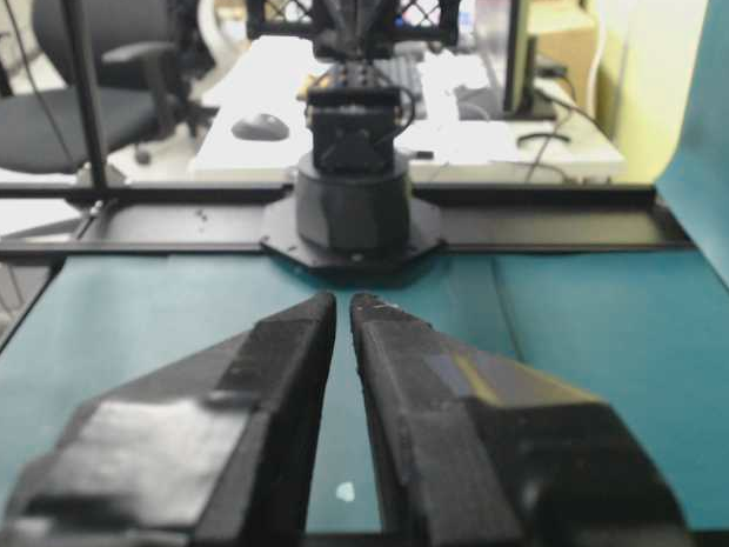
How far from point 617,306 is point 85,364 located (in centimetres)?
52.1

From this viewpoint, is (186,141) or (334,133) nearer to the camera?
(334,133)

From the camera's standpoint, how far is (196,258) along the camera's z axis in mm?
847

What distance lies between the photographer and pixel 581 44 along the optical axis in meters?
2.12

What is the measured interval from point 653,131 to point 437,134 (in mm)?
841

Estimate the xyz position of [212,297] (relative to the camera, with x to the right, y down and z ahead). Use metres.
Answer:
(-0.157, 0.024, 0.765)

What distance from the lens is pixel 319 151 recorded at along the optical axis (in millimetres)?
751

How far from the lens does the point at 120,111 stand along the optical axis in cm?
218.0

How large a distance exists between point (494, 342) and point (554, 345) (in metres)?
0.06

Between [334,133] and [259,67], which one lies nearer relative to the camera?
[334,133]

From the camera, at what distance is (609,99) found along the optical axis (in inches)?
84.18

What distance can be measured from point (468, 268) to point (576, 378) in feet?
0.75

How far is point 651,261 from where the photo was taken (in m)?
0.85

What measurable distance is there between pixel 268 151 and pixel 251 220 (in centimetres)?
32.8

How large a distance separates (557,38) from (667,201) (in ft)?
4.19

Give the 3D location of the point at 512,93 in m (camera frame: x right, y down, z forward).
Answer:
(0.251, -0.306, 1.259)

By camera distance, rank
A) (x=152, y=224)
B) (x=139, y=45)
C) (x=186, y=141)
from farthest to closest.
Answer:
(x=186, y=141)
(x=139, y=45)
(x=152, y=224)

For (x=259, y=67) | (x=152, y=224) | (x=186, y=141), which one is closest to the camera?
(x=152, y=224)

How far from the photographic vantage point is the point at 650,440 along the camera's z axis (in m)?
0.56

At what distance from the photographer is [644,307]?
750 millimetres

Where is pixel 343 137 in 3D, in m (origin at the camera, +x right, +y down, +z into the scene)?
(-0.020, -0.134, 0.733)

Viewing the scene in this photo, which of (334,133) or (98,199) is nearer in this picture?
(334,133)

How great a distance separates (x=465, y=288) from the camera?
30.88 inches
